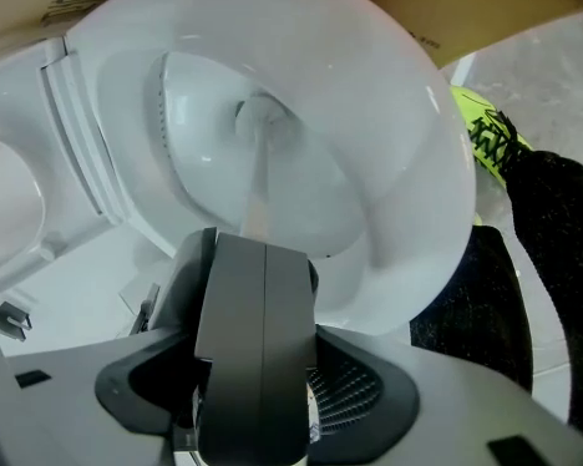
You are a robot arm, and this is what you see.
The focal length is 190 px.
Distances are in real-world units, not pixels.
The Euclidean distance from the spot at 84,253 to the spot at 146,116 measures 876 mm.
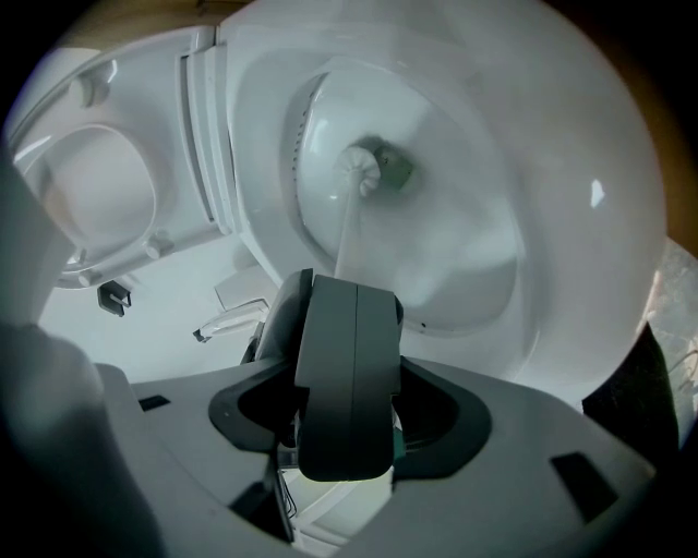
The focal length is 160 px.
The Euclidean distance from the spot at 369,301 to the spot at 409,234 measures 248 mm.
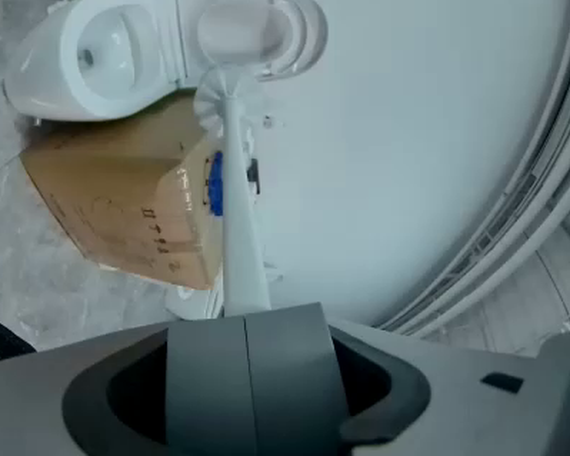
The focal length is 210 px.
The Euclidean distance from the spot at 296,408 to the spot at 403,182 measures 1540 mm.
